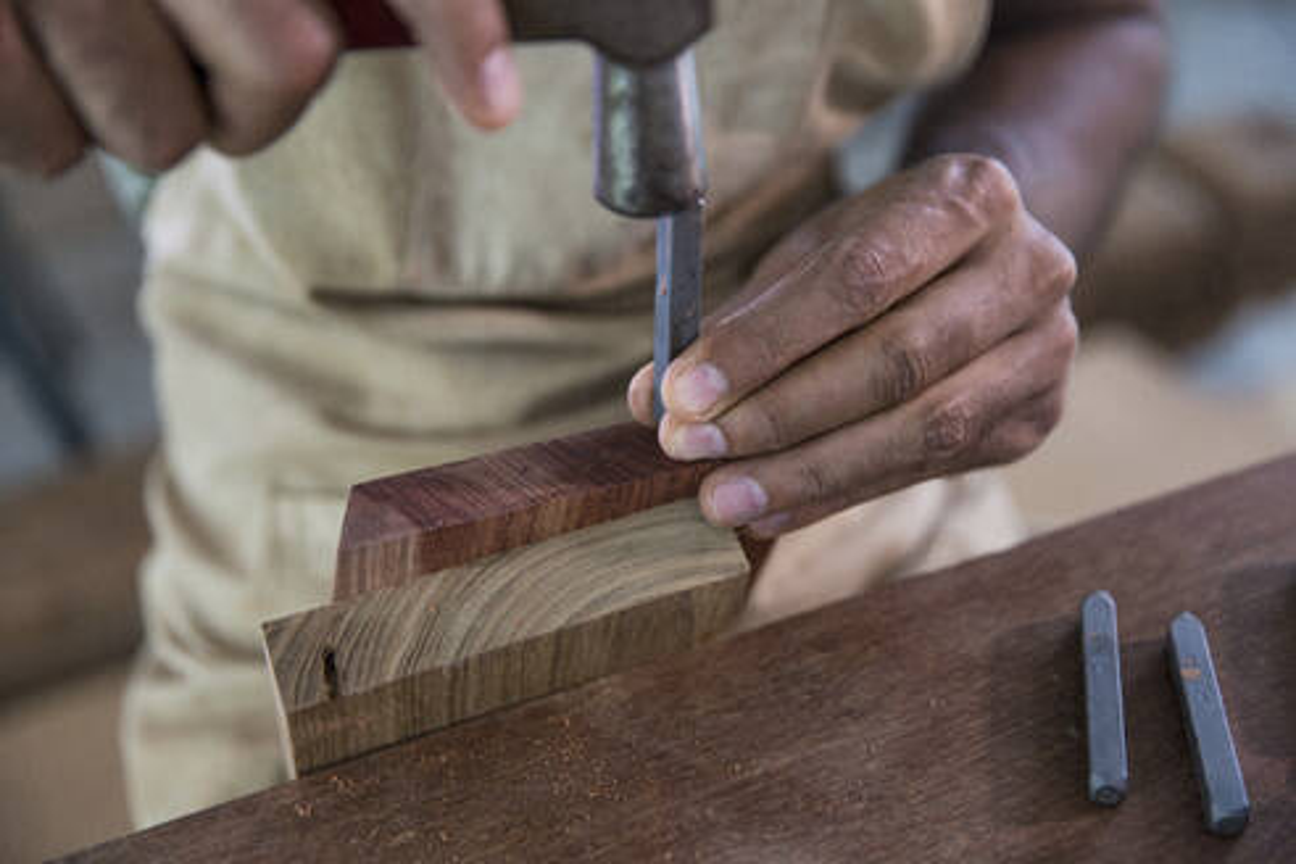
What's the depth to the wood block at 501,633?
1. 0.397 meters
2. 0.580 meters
1
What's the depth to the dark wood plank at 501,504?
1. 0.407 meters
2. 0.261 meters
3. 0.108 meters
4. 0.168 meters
1
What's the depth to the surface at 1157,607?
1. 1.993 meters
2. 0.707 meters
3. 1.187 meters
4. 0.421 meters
4
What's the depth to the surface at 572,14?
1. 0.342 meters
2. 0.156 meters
1
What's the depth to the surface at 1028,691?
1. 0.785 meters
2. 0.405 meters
2
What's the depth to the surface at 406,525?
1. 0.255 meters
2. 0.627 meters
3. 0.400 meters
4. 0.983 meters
3
